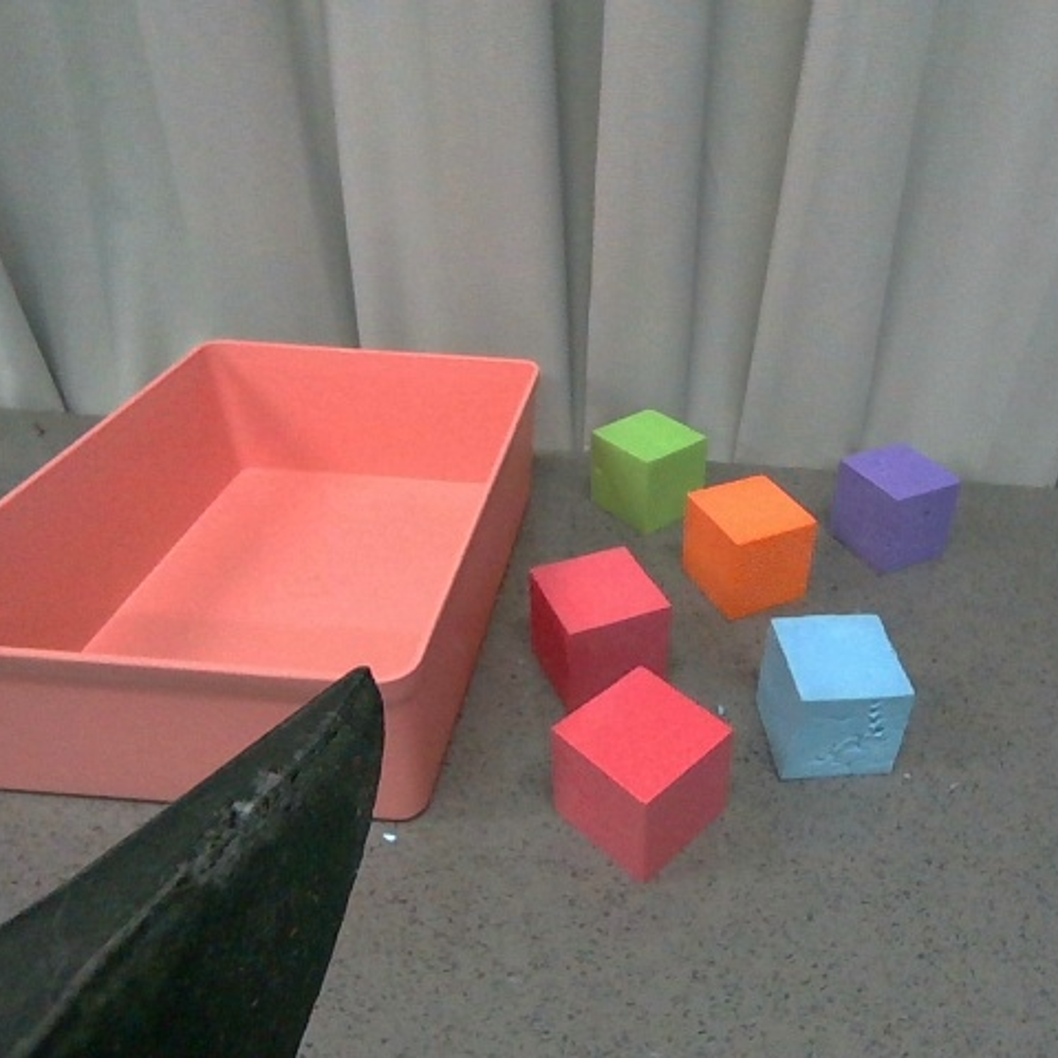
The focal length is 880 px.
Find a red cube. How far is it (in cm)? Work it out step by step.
Pixel: (642, 759)
Edge pixels: (582, 707), (702, 827)
Apparent size = √((702 − 582)² + (827 − 707)²) = 170 px
Physical size ≈ 8.0 cm
Distance = focal length × physical size ÷ apparent size = 880 × 8.0 ÷ 170 = 41.4 cm
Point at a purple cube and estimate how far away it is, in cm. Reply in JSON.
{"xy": [895, 497], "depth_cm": 58.0}
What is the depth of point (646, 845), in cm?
38.0
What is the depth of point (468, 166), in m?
0.611
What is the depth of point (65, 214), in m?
0.668
